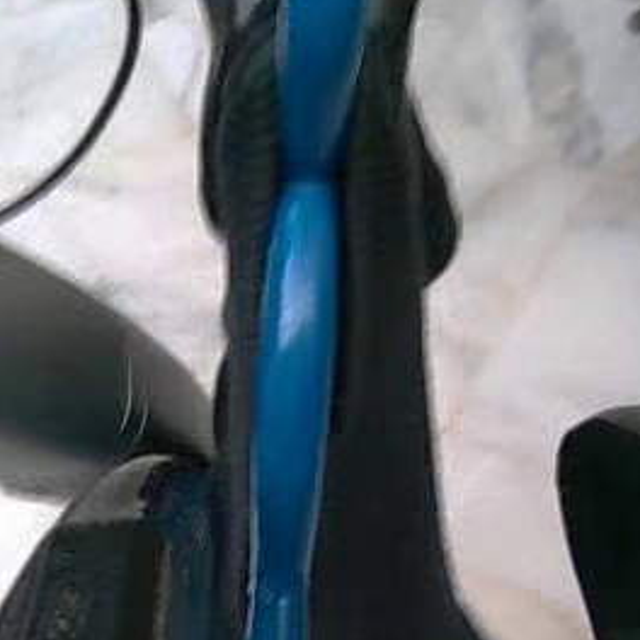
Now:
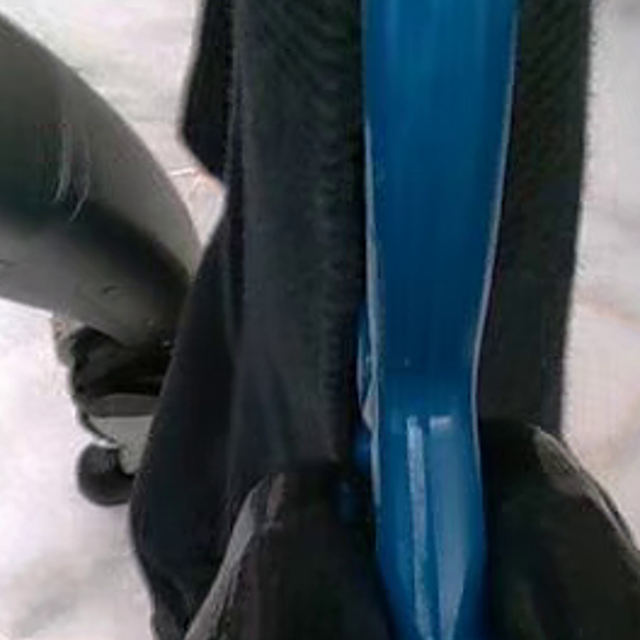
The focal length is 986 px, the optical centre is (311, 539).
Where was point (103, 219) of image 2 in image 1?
[161, 436]
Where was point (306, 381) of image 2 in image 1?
moved
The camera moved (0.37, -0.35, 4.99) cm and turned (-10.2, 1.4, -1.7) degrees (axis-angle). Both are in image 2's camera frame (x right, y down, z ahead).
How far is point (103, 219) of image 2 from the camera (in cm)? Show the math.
Match in image 1: (161, 436)
Lens distortion: small
Without the rotation = (161, 436) rotated by (10.2, -1.4, 1.7) degrees = (136, 247)
Parallax in x = 136 - 103 = 33 px
Pixels from centre = 136 - 311 = -175 px
Depth = (focal length × move right - pixels from centre × move ahead) / parallax = (986 × 0.37 - (-175) × 4.99) / 33 = (364.82 - (-873.25)) / 33 = 1238.07 / 33 = 37.5 cm
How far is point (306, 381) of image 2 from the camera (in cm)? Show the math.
Match in image 1: it moved, so can't triangulate
Depth by eye ≈ 9.0 cm
